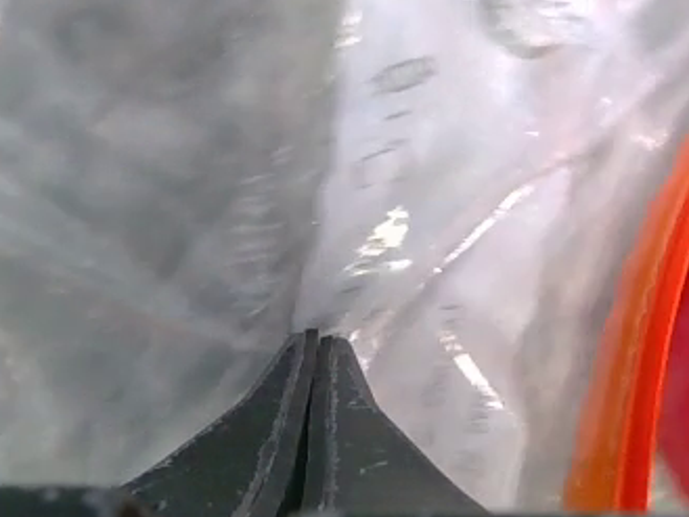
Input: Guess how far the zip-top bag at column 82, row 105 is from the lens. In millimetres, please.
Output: approx. 119 millimeters
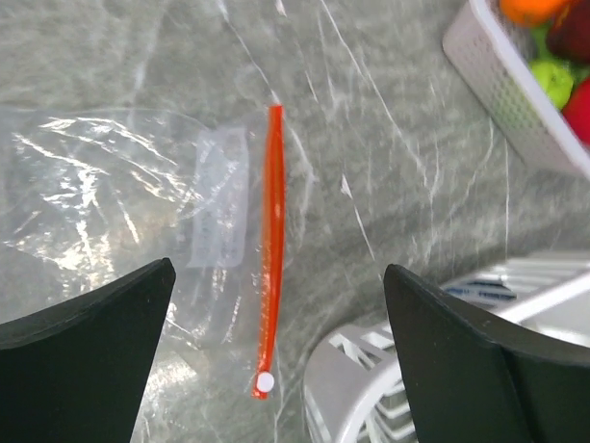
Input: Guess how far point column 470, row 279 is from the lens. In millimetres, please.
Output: approx. 408 millimeters
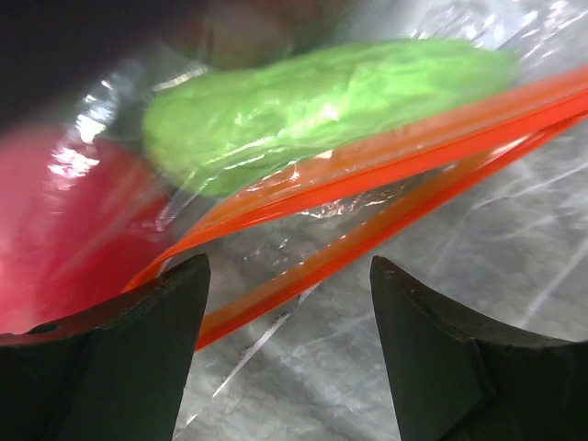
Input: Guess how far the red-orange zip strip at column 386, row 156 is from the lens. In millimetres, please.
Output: approx. 142 millimeters
